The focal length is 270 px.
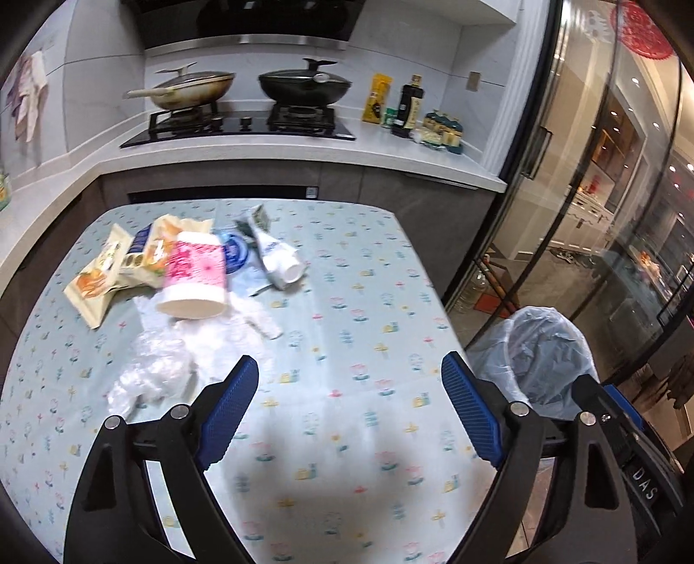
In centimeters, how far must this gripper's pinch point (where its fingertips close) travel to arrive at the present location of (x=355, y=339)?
17.3

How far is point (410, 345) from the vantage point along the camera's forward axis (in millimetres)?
306

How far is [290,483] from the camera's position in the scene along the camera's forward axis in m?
0.176

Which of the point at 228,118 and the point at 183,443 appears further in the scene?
the point at 228,118

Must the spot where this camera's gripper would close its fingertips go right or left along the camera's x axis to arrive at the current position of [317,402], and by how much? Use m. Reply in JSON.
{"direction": "left", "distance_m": 0.029}

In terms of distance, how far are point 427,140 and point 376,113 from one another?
0.323 metres

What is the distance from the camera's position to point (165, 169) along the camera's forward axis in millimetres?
555

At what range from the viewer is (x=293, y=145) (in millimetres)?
604

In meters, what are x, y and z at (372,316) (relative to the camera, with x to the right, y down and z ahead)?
(0.031, 0.044, 0.329)

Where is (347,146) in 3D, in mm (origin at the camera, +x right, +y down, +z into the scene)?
(-1, -369, 665)

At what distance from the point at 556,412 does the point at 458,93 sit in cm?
127.8

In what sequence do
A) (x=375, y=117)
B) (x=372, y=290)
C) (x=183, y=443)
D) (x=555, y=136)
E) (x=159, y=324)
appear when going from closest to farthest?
(x=183, y=443) < (x=159, y=324) < (x=372, y=290) < (x=555, y=136) < (x=375, y=117)

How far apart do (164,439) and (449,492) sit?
0.821 ft

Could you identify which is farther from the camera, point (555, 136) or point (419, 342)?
point (555, 136)

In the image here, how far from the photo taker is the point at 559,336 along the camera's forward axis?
0.379 meters

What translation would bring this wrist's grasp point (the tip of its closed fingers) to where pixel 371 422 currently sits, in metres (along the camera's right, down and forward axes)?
(0.023, 0.100, 0.100)

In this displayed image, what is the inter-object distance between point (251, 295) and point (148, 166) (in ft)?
1.859

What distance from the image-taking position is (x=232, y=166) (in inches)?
24.04

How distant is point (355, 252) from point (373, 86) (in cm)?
98.2

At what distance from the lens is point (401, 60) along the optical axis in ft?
2.944

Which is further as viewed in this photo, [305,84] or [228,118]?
[228,118]

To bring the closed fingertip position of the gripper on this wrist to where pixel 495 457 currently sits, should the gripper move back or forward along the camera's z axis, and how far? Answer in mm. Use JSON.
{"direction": "back", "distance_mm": 74}

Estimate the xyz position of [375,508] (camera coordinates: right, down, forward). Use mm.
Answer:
(24, 196, 168)

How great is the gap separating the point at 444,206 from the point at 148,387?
35.71 inches

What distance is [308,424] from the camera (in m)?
0.220

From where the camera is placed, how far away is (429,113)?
1.028 metres

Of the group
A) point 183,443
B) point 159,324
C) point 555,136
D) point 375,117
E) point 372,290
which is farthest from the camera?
point 375,117
